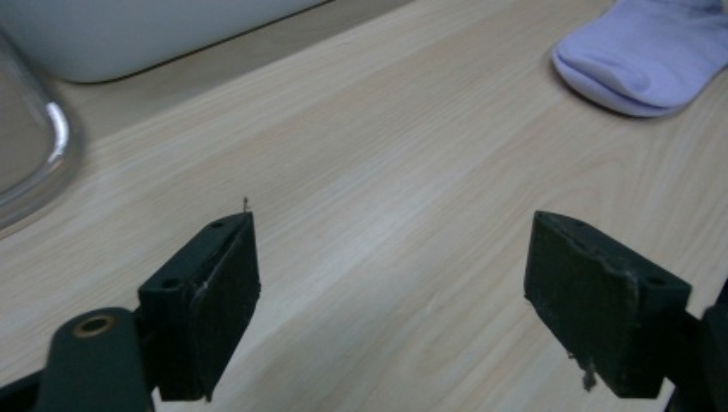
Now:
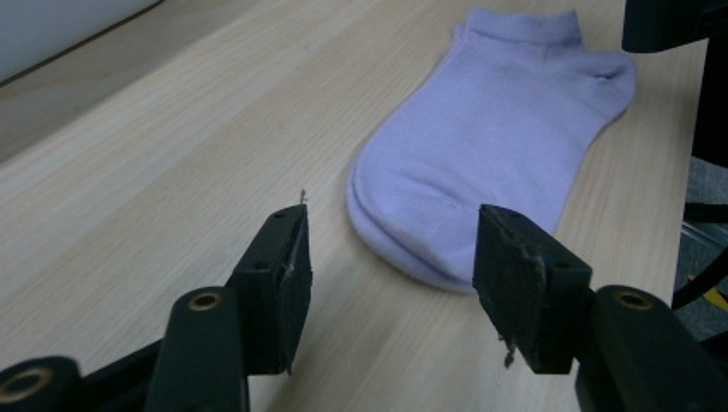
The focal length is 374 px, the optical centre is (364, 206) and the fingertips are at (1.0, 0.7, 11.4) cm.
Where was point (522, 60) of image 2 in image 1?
[671, 14]
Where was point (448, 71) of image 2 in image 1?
[613, 14]
